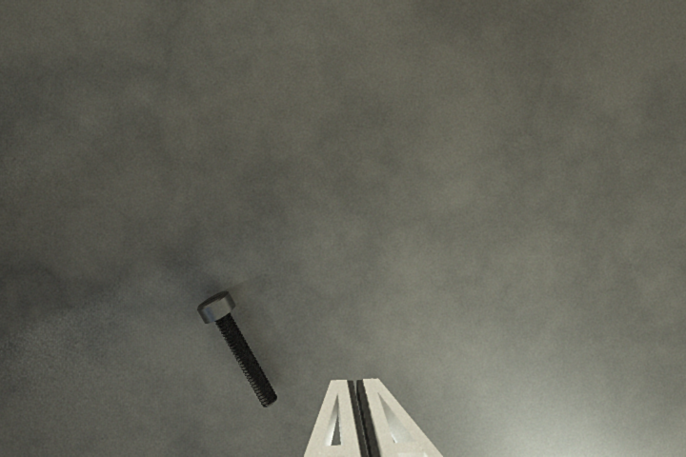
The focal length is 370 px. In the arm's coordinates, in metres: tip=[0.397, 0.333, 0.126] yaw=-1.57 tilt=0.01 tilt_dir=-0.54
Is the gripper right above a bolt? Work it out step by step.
Bolt: at (236, 342)
Going straight down, the gripper lands at: (335, 296)
Gap right in the picture ≈ -0.045 m
Gap up in the picture ≈ -0.016 m
Picture right, in the arm's axes = (cos(yaw), sin(yaw)) = (cos(-1.57), sin(-1.57)) = (0.001, -1.000)
Picture up, in the arm's axes = (-sin(yaw), cos(yaw)) = (1.000, 0.001)
Move = gap right * picture right + gap up * picture up = -0.045 * (0.001, -1.000) + (-0.016) * (1.000, 0.001) = (-0.016, 0.045) m
New position = tip + move = (0.397, 0.333) + (-0.016, 0.045) = (0.381, 0.378) m
Length of the move = sqrt((-0.016)^2 + 0.045^2) = 0.048 m
Lined up (within 0.02 m)? 0.048 >= 0.02, so no
